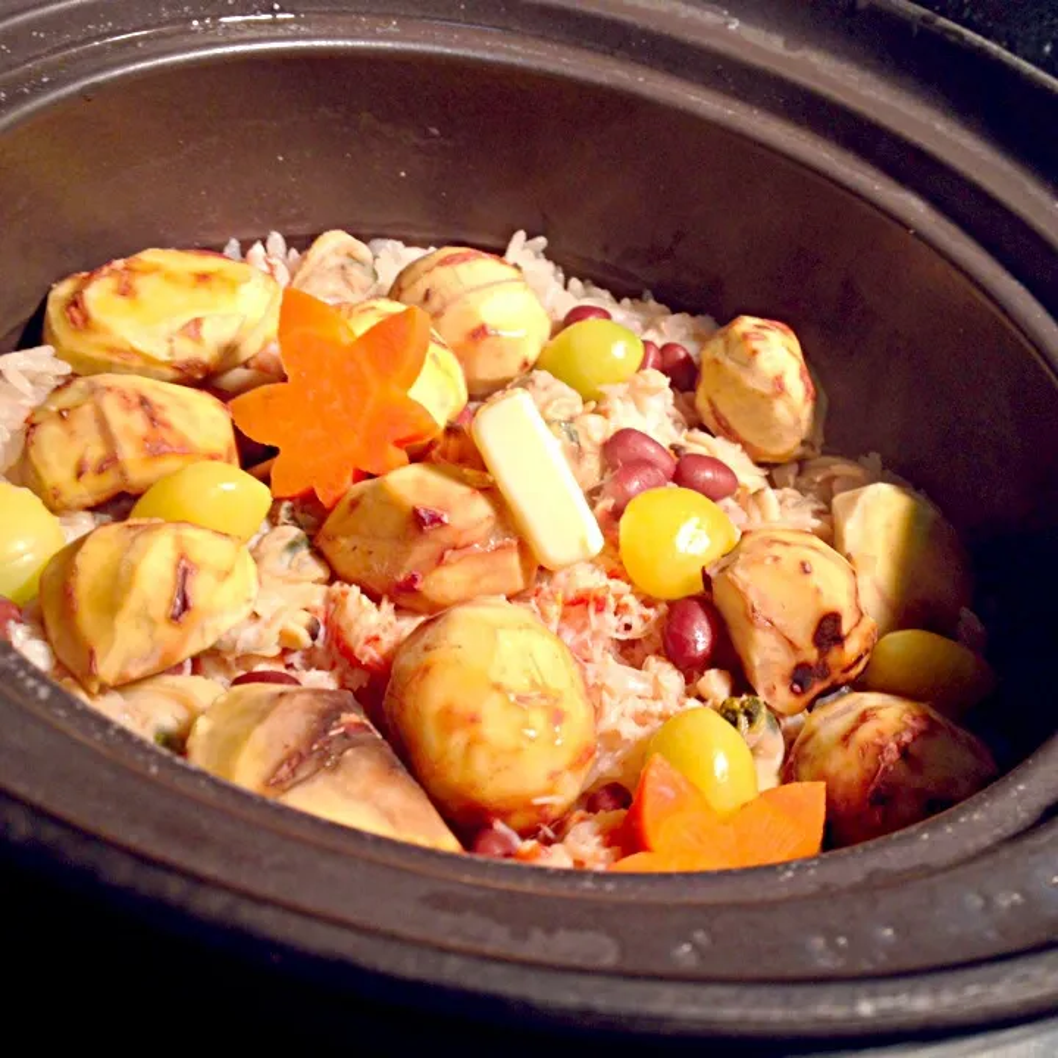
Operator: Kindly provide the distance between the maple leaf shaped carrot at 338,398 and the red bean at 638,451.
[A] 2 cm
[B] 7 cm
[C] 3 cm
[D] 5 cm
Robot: D
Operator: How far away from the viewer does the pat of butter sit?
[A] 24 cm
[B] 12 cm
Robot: A
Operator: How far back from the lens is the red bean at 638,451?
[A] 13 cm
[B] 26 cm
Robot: B
